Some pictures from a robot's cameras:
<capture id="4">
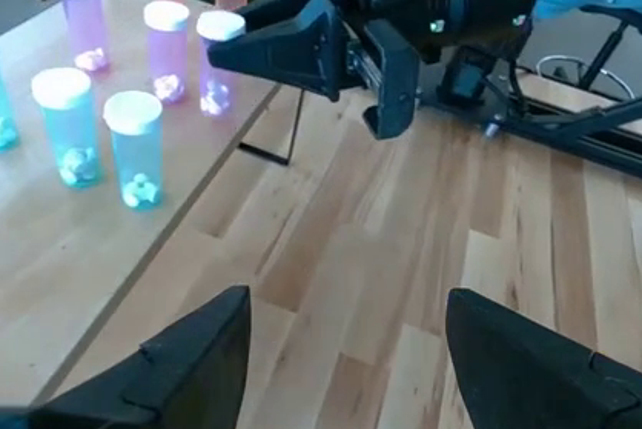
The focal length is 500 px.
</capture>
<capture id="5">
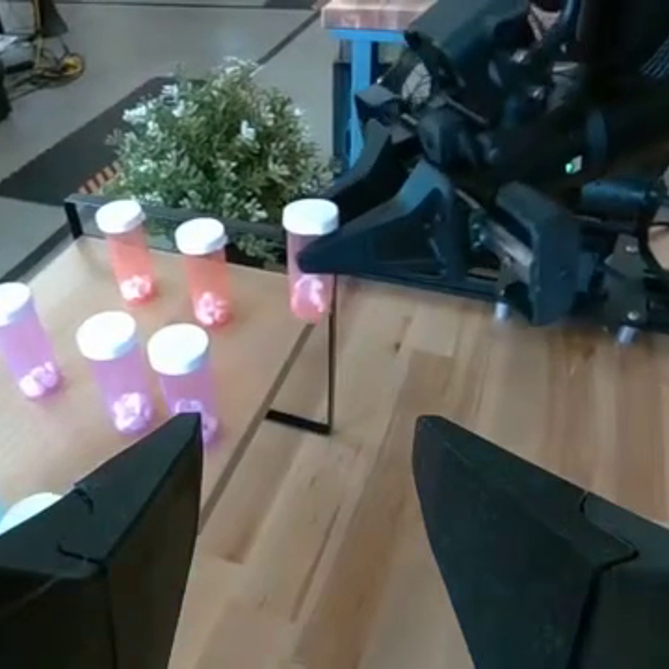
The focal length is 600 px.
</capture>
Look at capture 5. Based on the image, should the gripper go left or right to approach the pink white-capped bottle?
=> Left
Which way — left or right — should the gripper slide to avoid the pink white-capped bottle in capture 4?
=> Right
